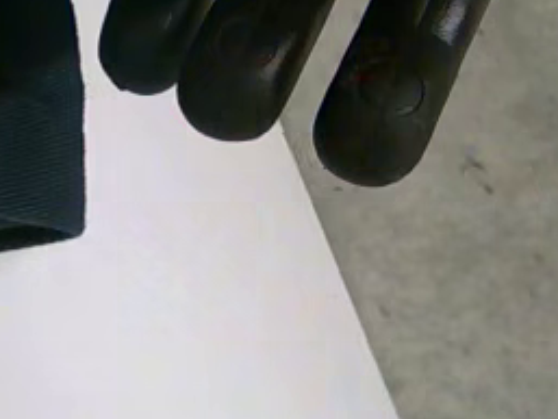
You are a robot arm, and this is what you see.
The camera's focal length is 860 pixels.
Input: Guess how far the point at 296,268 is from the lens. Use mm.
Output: The depth is 530 millimetres.
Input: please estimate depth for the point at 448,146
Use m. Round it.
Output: Around 0.57 metres.
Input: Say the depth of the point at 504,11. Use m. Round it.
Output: Around 0.54 metres.
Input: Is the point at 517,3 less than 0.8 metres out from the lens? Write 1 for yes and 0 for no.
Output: 1
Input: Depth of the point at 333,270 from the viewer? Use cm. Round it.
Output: Looks like 60 centimetres.
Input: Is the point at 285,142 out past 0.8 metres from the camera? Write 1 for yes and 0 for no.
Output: 0
